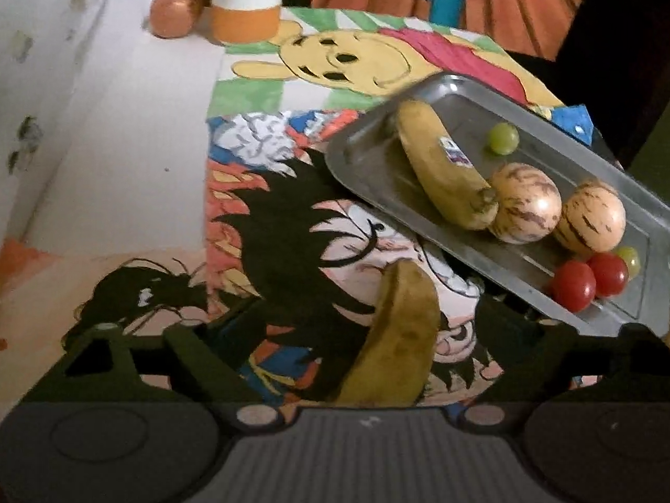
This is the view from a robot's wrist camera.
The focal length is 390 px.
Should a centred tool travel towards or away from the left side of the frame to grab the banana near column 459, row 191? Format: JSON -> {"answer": "away from"}
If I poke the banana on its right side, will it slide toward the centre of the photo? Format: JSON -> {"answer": "yes"}
